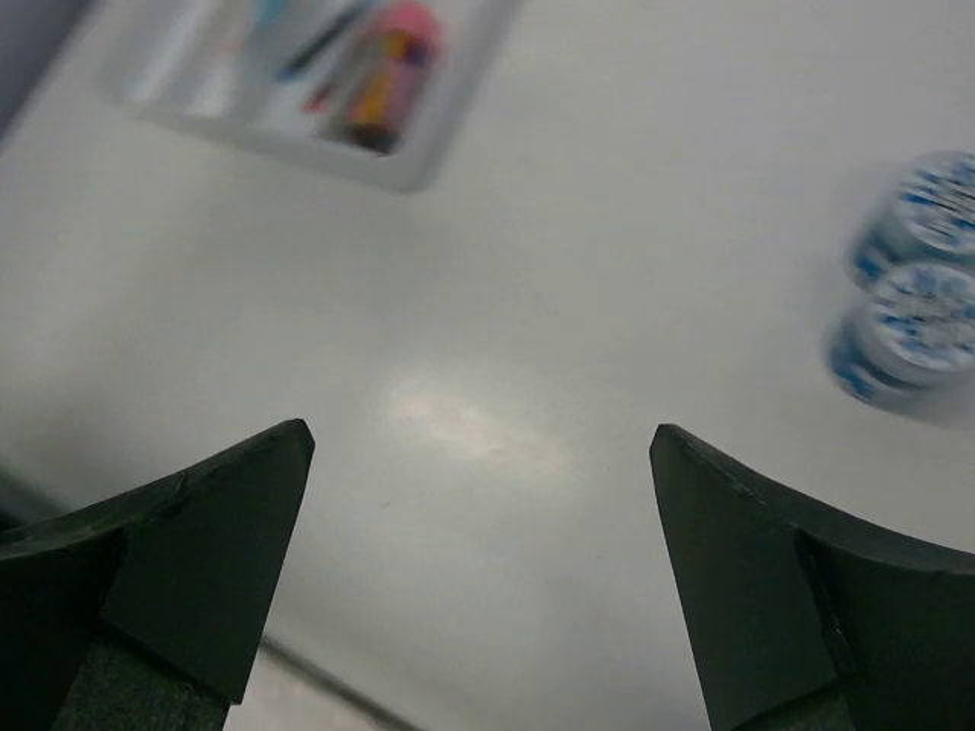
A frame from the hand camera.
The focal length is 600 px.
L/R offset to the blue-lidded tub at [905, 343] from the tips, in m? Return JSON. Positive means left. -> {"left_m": -0.215}
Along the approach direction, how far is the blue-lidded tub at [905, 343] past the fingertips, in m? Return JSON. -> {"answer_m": 0.125}
